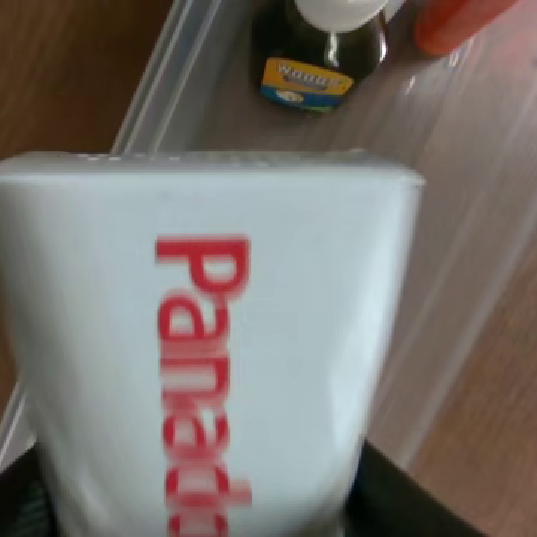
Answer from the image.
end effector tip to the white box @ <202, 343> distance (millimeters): 43
